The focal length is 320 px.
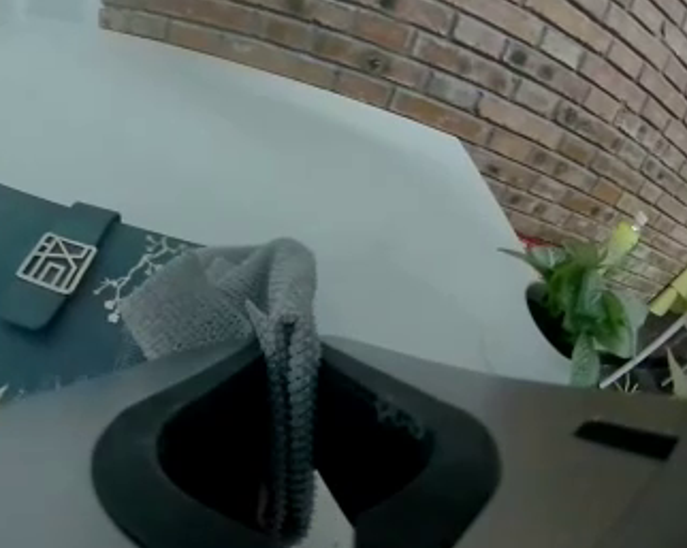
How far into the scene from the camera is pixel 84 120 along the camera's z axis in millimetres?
175

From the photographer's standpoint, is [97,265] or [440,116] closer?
[97,265]

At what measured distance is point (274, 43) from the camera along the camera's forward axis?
0.499m

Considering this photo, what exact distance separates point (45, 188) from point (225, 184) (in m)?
0.113

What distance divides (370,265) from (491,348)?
90mm

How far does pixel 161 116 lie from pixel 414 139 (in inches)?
11.71

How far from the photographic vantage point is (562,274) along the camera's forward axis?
0.138 m

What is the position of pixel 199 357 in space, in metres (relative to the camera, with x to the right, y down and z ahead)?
(-0.042, 0.027, 0.092)

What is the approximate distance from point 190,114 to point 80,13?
54.4 cm

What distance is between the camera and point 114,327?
10.3 centimetres

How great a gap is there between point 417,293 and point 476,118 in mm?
593

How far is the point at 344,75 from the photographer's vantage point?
55.5cm

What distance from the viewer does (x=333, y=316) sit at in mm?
169

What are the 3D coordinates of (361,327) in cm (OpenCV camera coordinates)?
(0.9, 2.7, 17.2)

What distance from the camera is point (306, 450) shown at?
10.8cm

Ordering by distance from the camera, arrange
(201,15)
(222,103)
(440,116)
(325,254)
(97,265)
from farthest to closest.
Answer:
(440,116), (201,15), (222,103), (325,254), (97,265)

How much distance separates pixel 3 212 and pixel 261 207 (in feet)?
0.476

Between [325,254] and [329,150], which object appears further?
[329,150]

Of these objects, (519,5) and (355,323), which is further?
(519,5)

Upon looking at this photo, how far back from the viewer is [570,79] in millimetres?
562

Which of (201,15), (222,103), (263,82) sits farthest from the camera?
(201,15)

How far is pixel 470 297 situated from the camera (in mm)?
224

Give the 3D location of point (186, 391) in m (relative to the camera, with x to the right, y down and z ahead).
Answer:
(-0.036, 0.030, 0.073)
